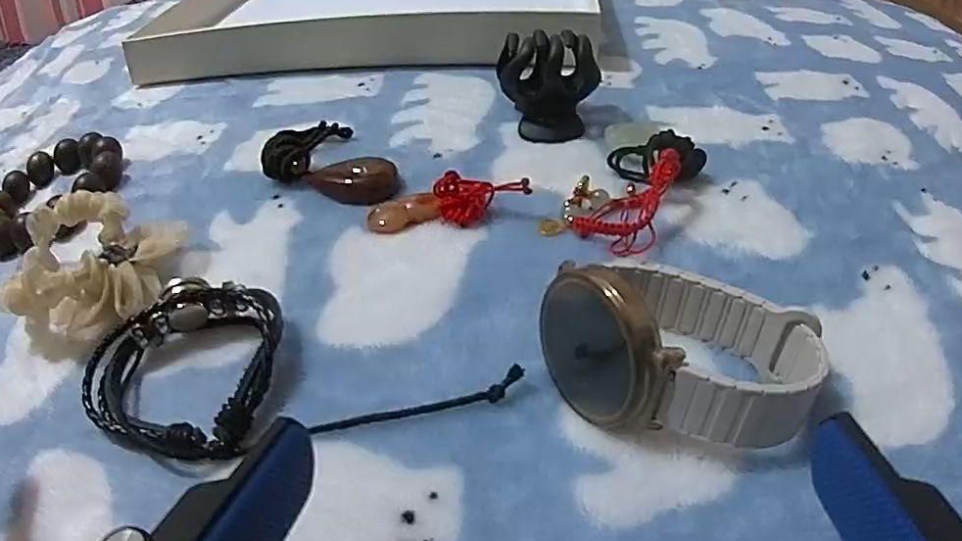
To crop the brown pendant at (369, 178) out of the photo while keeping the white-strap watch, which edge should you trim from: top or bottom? Top
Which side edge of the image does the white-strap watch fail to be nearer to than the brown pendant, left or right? Left
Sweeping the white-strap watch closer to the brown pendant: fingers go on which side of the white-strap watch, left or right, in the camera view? Right
